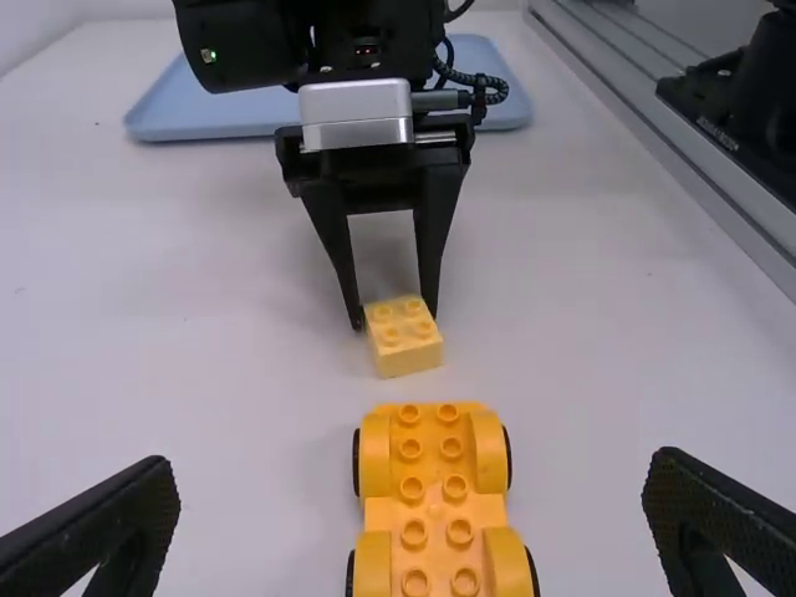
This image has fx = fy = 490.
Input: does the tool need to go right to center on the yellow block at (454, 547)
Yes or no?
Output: Yes
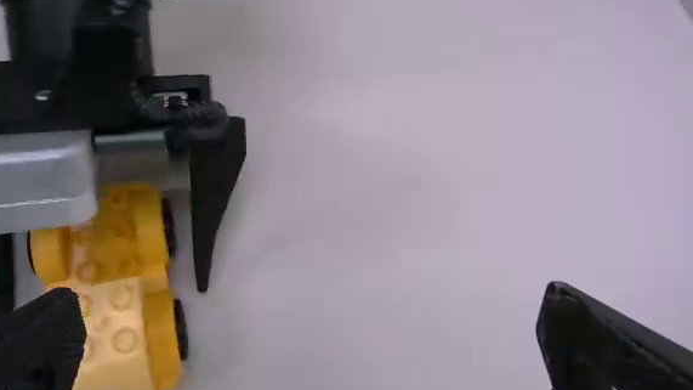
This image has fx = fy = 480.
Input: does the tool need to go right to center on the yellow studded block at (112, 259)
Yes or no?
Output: No
